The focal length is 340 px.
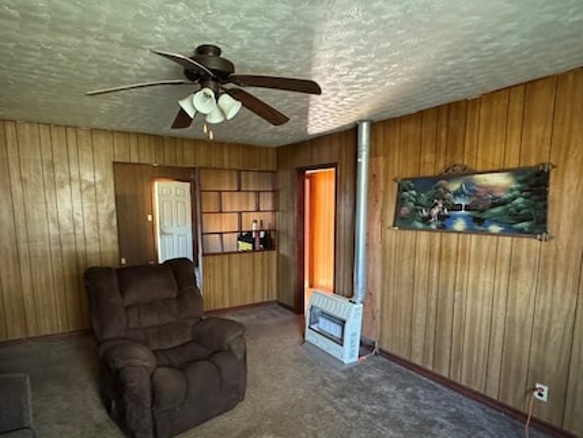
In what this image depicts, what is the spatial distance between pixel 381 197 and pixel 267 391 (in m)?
2.17

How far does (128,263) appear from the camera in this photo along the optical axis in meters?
4.23

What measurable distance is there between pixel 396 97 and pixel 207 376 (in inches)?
100

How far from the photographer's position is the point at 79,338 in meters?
3.74

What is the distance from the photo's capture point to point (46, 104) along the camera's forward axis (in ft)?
9.65

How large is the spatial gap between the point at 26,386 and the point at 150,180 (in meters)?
3.12

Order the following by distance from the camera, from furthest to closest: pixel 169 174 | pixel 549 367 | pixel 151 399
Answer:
1. pixel 169 174
2. pixel 549 367
3. pixel 151 399

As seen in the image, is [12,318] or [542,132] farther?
[12,318]

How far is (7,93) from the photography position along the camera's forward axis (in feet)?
8.71

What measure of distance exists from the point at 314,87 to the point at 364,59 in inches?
20.1

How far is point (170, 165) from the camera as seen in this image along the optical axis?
4457 mm

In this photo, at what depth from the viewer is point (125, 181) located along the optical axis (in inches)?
165

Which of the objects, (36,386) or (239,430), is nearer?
(239,430)

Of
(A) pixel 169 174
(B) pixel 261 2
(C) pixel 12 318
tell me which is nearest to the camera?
(B) pixel 261 2

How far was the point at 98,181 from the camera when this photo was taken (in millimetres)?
3947

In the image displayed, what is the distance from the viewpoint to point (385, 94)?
9.22ft

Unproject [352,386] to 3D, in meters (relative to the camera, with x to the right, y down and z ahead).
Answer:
(0.52, 1.47, 2.85)

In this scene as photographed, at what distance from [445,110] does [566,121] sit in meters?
0.89

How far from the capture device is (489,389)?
266cm

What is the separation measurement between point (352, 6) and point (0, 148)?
3.76 metres

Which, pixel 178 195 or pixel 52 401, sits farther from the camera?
pixel 178 195

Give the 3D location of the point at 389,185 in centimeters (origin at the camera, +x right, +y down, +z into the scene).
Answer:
(95, -30, 353)

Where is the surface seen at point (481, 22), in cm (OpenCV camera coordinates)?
(88, -90, 179)
